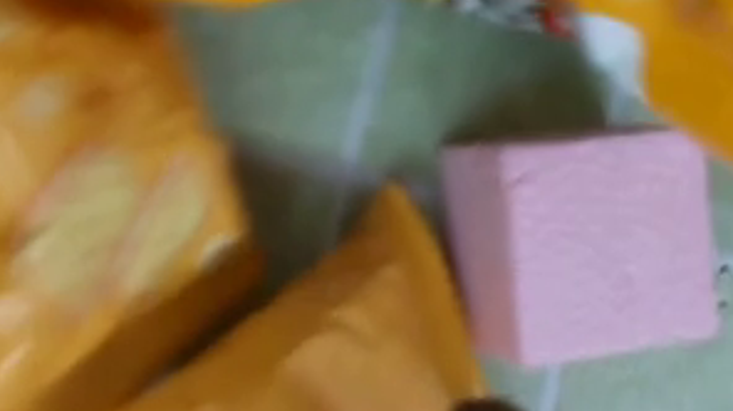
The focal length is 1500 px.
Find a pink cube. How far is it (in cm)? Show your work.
Pixel: (583, 236)
Edge pixels: (455, 260), (712, 237)
Size in pixels = sqrt((712 - 455)^2 + (260 - 237)^2) = 258 px
Actual size ≈ 4.4 cm
Depth = focal length * actual size / size in pixels = 1500 * 4.4 / 258 = 25.6 cm
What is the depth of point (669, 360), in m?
0.292
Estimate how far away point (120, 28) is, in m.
0.233
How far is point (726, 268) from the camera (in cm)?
29.4
